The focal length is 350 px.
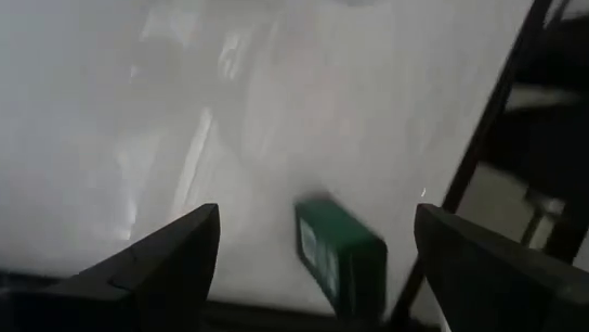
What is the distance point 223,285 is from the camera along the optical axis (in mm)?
282

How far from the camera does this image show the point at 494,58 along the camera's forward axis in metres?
0.318

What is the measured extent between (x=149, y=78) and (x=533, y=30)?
335 mm

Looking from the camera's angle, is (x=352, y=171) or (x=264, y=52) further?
(x=352, y=171)

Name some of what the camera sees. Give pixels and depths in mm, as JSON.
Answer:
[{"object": "dark block", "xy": [341, 255], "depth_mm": 216}]

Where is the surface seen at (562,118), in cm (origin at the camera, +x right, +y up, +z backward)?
(26.6, 4.7, -34.8)

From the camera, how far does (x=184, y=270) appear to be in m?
0.077

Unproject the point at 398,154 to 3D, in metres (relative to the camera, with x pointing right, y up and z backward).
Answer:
(0.092, 0.010, -0.310)

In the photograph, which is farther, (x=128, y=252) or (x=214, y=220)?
(x=214, y=220)

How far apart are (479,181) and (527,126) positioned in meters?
0.074

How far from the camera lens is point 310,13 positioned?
0.809ft

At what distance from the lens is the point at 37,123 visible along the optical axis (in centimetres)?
20.6

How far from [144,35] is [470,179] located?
1.014 feet

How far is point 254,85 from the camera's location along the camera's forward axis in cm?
24.7

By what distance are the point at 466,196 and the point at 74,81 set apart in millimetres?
343

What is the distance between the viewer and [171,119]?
0.764ft

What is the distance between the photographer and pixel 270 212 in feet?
0.915
